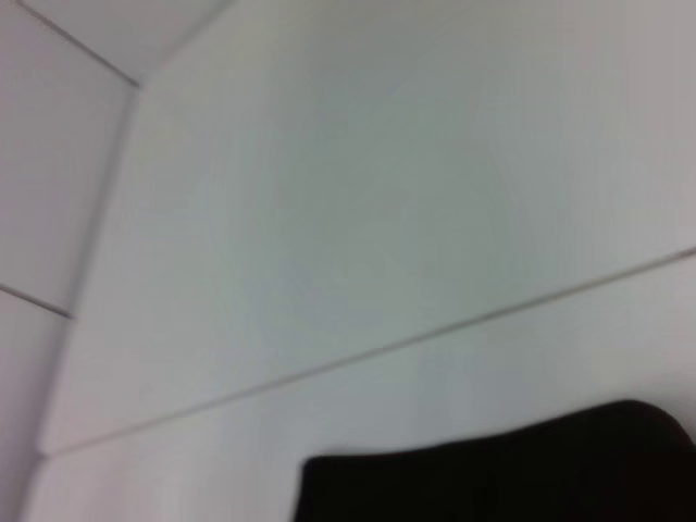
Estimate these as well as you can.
camera proximity pixel (59, 158) vs the shirt located at (500, 473):
the shirt located at (500, 473)
lens-to-pixel (621, 216) distance:
35.5cm
pixel (561, 204) distance from lens:
38.5cm
pixel (413, 79) camera depth:
54.0cm
pixel (374, 54) depth (from camera):
59.9cm
